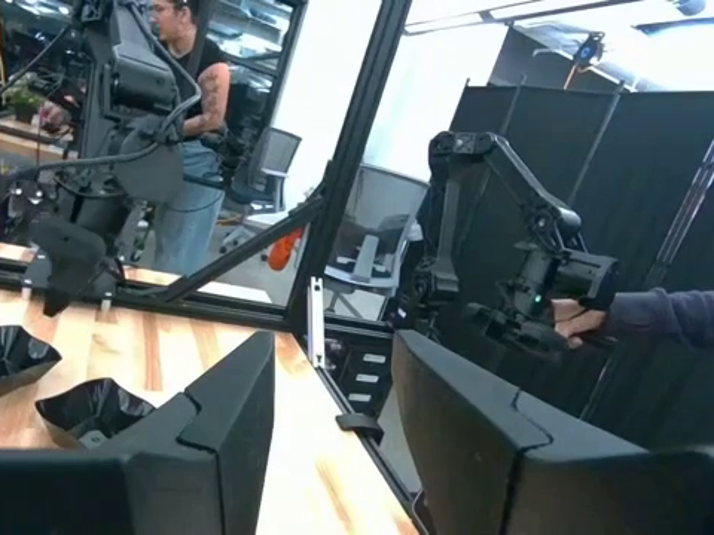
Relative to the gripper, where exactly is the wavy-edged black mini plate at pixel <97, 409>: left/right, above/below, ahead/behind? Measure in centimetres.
Left: 20.1 cm, down: 22.8 cm and forward: 29.4 cm.
